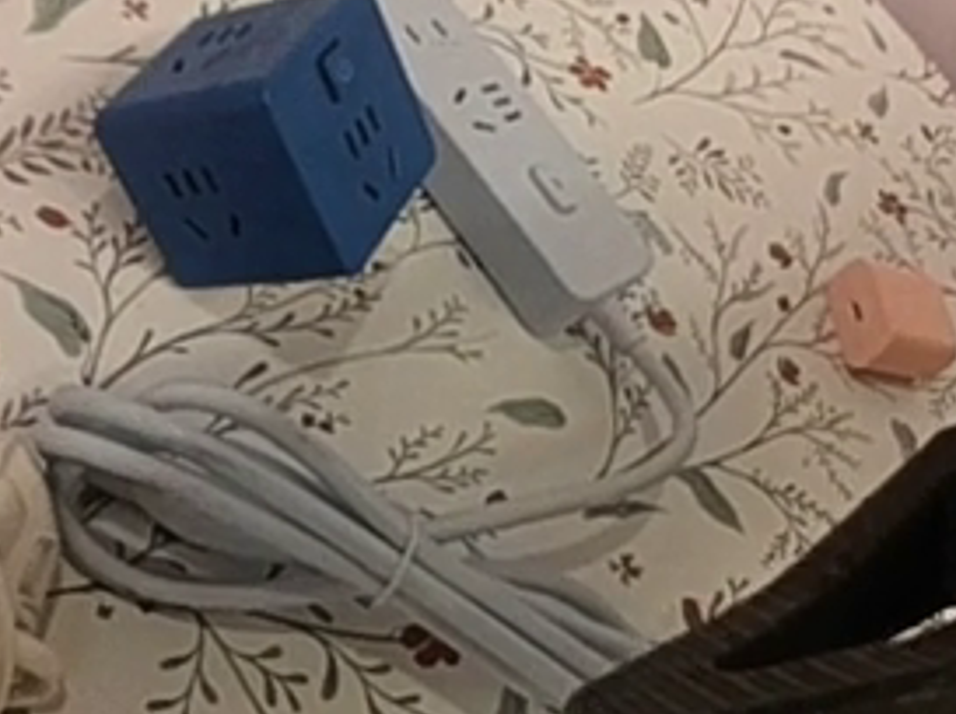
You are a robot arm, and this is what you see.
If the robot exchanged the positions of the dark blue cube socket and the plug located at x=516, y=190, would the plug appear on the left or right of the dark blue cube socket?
left
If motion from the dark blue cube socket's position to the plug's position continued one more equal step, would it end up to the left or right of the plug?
right
